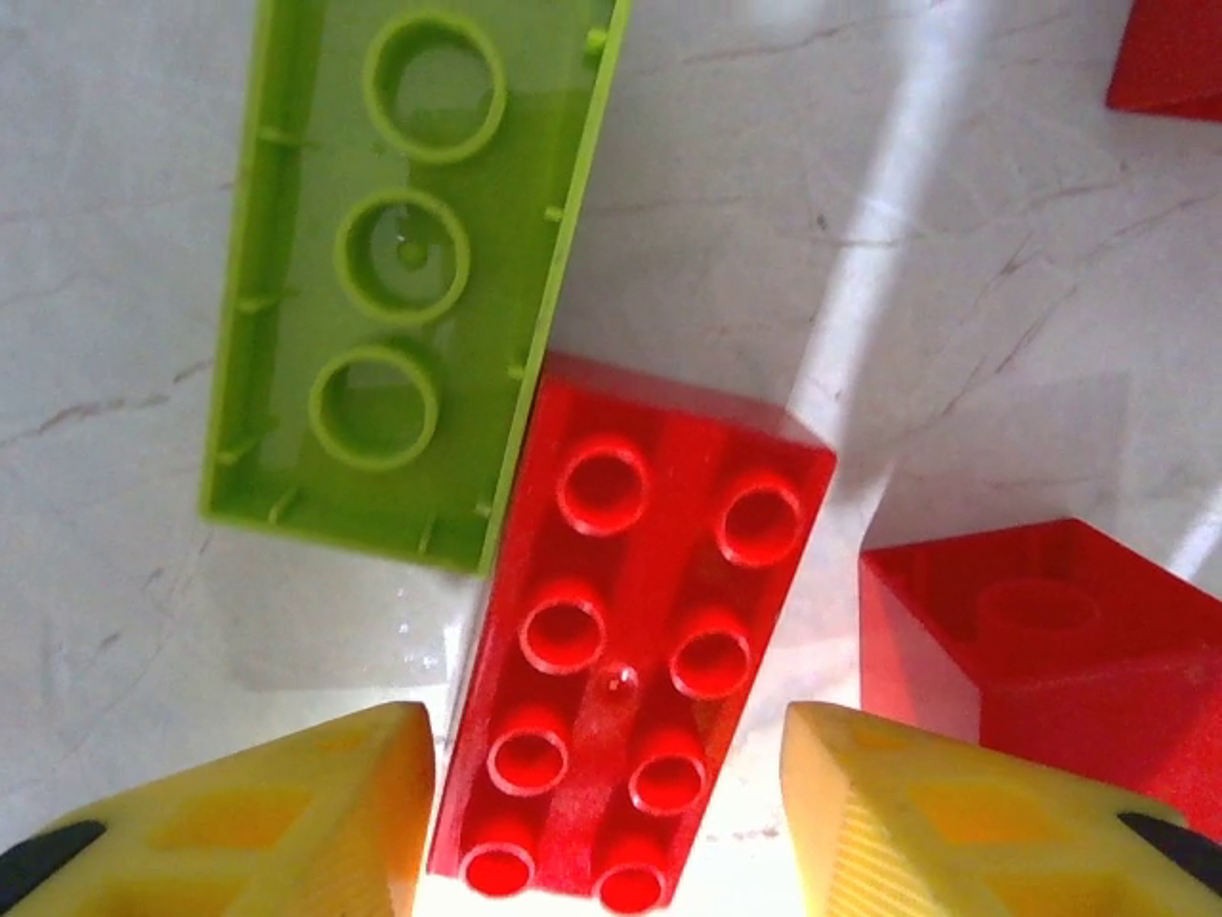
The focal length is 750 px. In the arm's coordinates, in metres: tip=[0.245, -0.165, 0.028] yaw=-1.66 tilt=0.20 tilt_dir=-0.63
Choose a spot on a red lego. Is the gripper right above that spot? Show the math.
Red lego: pixel (669, 497)
Spot straight below the gripper: (606, 744)
Error right in the picture: about 0.005 m
Error up in the picture: about 0.036 m
Picture right, in the arm's axes = (cos(yaw), sin(yaw)) = (cos(-1.66), sin(-1.66)) = (-0.089, -0.996)
Picture up, in the arm's axes = (-sin(yaw), cos(yaw)) = (0.996, -0.089)
Move = error right * picture right + error up * picture up = 0.005 * (-0.089, -0.996) + 0.036 * (0.996, -0.089) = (0.035, -0.008) m
Goal = tip + move = (0.245, -0.165) + (0.035, -0.008) = (0.280, -0.173) m
Length of the move = sqrt(0.035^2 + (-0.008)^2) = 0.036 m
Lined up (within 0.02 m)? 0.036 >= 0.02, so no
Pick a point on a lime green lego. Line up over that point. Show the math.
Lime green lego: pixel (422, 134)
Spot straight below the gripper: (606, 744)
Error right in the picture: about -0.017 m
Error up in the picture: about 0.071 m
Picture right, in the arm's axes = (cos(yaw), sin(yaw)) = (cos(-1.66), sin(-1.66)) = (-0.089, -0.996)
Picture up, in the arm's axes = (-sin(yaw), cos(yaw)) = (0.996, -0.089)
Move = error right * picture right + error up * picture up = -0.017 * (-0.089, -0.996) + 0.071 * (0.996, -0.089) = (0.072, 0.011) m
Goal = tip + move = (0.245, -0.165) + (0.072, 0.011) = (0.317, -0.154) m
Length of the move = sqrt(0.072^2 + 0.011^2) = 0.073 m
Already lined up (within 0.02 m)? 0.073 >= 0.02, so no
